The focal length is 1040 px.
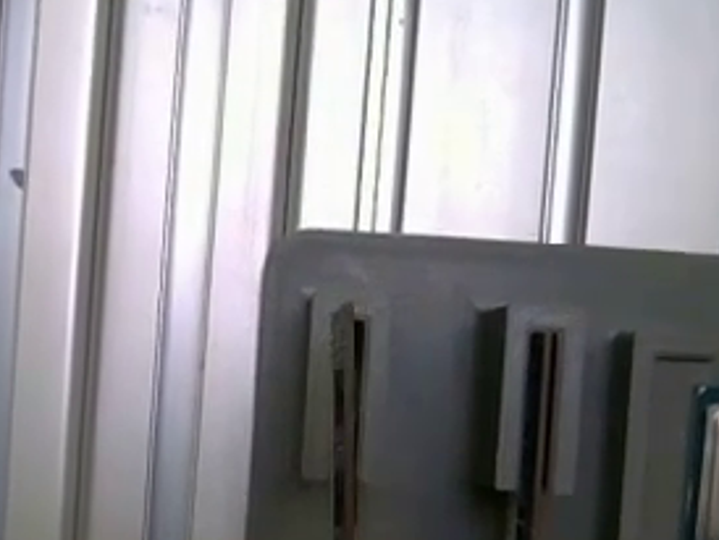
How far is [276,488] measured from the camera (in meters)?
0.21

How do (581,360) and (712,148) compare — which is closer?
(581,360)

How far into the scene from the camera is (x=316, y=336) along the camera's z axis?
0.21 metres

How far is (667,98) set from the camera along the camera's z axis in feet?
0.76

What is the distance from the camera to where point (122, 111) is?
21.9 cm

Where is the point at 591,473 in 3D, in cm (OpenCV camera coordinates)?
(4.7, 4.2, 21.2)

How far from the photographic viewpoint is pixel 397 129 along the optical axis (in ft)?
0.74

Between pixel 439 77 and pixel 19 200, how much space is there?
3.59 inches

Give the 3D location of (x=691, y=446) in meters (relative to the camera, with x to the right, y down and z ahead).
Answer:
(0.065, 0.035, 0.207)

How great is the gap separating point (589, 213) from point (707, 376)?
42 mm

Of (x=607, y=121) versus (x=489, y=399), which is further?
(x=607, y=121)

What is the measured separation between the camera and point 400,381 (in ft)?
0.69

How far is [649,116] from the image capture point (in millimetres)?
229

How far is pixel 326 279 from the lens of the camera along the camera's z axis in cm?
21.3

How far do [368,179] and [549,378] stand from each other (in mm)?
59

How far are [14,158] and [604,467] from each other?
137mm

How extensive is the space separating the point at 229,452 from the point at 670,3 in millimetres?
131

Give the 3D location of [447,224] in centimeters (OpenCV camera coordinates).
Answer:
(1.8, -0.9, 22.2)

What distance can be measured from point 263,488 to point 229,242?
0.170 feet

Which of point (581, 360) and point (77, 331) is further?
point (77, 331)

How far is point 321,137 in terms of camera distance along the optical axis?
22.2cm
